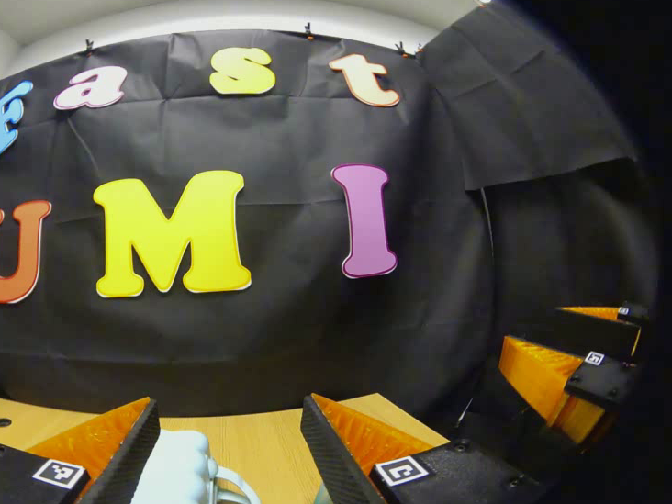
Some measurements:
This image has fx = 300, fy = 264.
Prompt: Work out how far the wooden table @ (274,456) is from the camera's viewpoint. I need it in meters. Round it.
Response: 0.40 meters.

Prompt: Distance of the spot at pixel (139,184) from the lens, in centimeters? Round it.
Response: 47 centimeters.

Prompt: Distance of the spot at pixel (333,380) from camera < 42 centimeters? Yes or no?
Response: No.

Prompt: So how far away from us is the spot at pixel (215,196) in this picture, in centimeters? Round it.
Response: 54 centimeters.

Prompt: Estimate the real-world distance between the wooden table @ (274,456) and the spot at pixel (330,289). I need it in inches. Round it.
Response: 16 inches.

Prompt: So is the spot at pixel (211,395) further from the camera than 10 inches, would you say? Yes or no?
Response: Yes.

